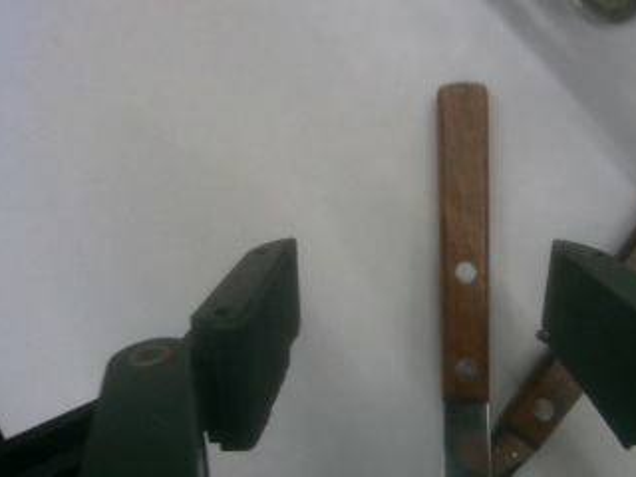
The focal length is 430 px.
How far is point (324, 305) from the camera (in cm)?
14.2
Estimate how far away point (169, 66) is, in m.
0.16
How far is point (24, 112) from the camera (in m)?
0.16
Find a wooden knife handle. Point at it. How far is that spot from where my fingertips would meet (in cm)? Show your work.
Where the fingertips would meet: pixel (417, 264), depth: about 11.2 cm
Wooden knife handle: pixel (464, 96), depth: about 13.7 cm
Forward = object depth - fingertip depth = 13.7 - 11.2 = 2.5 cm
Right of the fingertips: about 1.7 cm
Down from the fingertips: about -5.2 cm
Distance = sqrt(forward^2 + right^2 + down^2) = sqrt(2.5^2 + 1.7^2 + (-5.2)^2) = 6.0 cm
